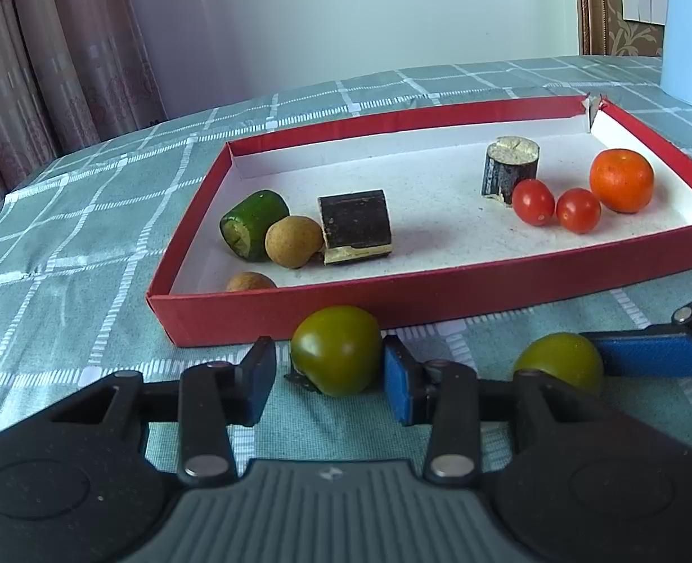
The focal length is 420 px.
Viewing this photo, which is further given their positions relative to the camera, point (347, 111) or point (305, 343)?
point (347, 111)

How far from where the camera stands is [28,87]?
2.137 feet

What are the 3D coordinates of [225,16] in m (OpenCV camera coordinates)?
(-0.330, -0.726, 0.957)

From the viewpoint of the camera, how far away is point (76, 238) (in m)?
0.302

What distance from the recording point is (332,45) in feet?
3.266

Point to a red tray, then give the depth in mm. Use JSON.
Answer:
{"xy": [455, 285], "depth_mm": 164}

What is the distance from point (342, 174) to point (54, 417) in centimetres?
26.6

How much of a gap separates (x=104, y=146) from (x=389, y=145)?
0.464 m

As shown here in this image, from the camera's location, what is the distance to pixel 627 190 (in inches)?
8.13

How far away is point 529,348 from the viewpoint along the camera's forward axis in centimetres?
13.6

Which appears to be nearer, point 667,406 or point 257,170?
point 667,406

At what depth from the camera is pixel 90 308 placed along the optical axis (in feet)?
0.746

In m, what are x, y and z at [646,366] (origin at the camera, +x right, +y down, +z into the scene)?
(0.103, 0.032, 0.115)

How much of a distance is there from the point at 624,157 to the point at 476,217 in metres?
0.106

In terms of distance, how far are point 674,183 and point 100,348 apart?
36.9cm

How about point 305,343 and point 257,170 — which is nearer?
point 305,343

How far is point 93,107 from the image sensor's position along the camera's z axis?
0.928 meters

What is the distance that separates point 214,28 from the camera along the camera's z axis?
98.2 cm
